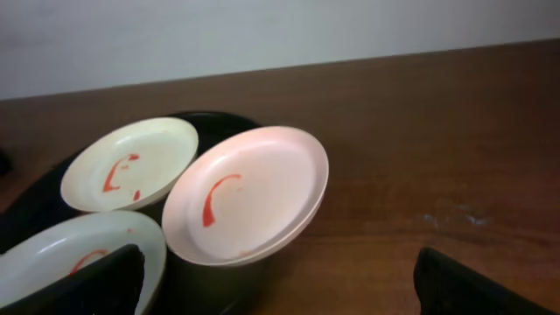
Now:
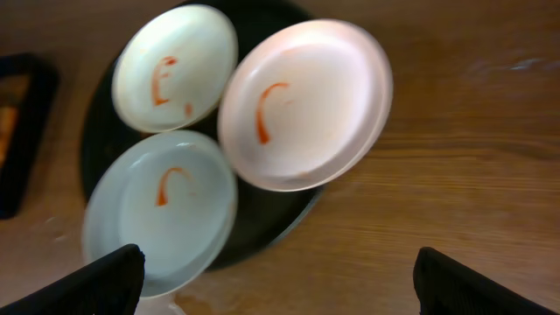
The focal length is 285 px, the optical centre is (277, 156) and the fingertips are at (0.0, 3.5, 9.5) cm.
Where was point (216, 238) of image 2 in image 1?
out of view
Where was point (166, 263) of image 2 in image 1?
out of view
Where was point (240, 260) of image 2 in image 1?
out of view
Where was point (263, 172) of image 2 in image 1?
[201, 253]
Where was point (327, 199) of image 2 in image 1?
[271, 288]
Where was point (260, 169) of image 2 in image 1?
[198, 249]
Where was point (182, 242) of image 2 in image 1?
out of view
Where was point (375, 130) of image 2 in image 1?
[314, 208]
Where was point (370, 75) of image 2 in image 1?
[315, 169]
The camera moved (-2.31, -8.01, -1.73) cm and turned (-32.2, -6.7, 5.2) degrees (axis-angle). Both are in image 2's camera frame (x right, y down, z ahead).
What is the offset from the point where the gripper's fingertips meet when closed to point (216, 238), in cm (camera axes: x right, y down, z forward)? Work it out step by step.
Same point in image 1: out of view, so can't triangulate
Depth by eye ~ 29.3 cm
Right of the camera = (x - centre x) * depth / focal length = (216 - 277) * 29.3 / 285 = -6.3 cm
Down from the camera = (y - centre y) * depth / focal length = (238 - 156) * 29.3 / 285 = 8.4 cm
From the fingertips = (right, down, depth) - fingertips = (-6.3, 8.4, 29.3) - (0.0, 3.5, 9.5) = (-6.3, 4.9, 19.8) cm
If I closed now, would that point be between the fingertips? no
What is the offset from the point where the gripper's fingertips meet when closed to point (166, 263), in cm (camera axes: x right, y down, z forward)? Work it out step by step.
Same point in image 1: out of view, so can't triangulate
Depth by eye ~ 30.2 cm
Right of the camera ~ -11.8 cm
Down from the camera ~ 11.5 cm
From the fingertips = (right, down, depth) - fingertips = (-11.8, 11.5, 30.2) - (0.0, 3.5, 9.5) = (-11.8, 8.0, 20.7) cm
If I closed now, would that point be between the fingertips? no
